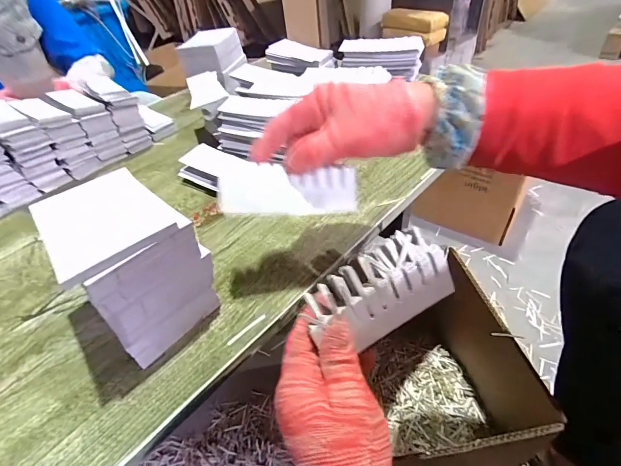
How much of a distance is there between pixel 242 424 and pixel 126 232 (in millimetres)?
588

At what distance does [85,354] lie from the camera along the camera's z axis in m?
0.29

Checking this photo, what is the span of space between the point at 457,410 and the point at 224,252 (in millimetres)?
472

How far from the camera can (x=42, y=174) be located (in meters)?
0.48

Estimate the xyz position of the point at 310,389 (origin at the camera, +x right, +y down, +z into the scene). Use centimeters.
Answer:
(0.0, 10.1, 22.0)

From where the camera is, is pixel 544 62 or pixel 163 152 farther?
pixel 544 62

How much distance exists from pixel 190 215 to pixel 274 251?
133 millimetres

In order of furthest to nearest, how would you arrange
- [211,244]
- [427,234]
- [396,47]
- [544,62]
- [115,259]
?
[544,62], [427,234], [396,47], [211,244], [115,259]

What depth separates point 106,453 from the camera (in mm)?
236

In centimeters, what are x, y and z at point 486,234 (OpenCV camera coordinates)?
(58.8, 0.6, 114.0)

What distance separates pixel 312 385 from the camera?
0.728 ft

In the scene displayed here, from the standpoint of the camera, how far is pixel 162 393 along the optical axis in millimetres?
263

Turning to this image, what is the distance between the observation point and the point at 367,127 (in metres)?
0.26

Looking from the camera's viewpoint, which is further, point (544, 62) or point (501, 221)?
point (544, 62)

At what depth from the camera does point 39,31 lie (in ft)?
2.56

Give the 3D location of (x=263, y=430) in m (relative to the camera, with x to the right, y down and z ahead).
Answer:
(-0.092, 0.387, 0.666)

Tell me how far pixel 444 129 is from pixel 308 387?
0.22 m

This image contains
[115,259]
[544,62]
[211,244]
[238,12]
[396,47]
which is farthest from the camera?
[238,12]

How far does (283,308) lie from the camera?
1.011ft

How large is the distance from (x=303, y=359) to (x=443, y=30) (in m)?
1.66

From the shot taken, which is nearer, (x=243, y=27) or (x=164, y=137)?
(x=164, y=137)

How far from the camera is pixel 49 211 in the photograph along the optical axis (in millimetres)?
274
